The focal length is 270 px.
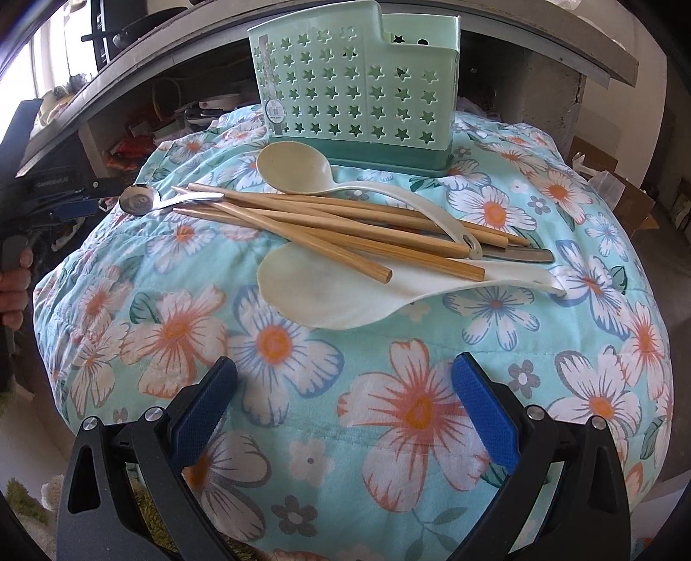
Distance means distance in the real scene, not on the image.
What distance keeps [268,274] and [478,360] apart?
10.9 cm

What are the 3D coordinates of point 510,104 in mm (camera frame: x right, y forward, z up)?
(356, 380, 383)

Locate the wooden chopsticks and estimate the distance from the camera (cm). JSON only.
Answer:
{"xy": [328, 229], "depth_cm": 15.0}

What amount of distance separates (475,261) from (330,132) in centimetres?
15.6

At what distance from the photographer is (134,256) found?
0.163 m

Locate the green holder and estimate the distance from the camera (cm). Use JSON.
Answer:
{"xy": [354, 91], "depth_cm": 15.9}

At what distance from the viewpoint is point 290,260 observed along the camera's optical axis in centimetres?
14.2

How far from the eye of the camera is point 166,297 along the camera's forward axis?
0.136 meters

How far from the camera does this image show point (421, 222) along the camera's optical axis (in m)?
0.150

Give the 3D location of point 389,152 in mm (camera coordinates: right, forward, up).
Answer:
(37, 188, 104)

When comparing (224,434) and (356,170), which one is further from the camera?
(356,170)

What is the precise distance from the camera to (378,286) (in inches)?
4.92

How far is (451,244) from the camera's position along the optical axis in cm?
12.8

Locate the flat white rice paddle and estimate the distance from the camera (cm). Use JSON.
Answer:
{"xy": [328, 298], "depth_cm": 12.8}

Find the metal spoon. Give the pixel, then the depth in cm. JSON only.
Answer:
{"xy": [138, 200], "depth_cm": 21.3}

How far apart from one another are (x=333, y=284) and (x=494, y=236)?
0.100 metres

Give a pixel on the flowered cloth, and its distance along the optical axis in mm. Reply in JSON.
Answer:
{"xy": [389, 389], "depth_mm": 99}

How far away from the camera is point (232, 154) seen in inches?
9.56

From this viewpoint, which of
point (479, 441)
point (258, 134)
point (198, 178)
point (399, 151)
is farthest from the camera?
point (258, 134)

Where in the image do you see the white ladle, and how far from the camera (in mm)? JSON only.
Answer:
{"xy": [298, 168], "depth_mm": 189}

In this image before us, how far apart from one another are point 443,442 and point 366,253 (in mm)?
97

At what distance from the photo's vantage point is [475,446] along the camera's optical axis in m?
0.079
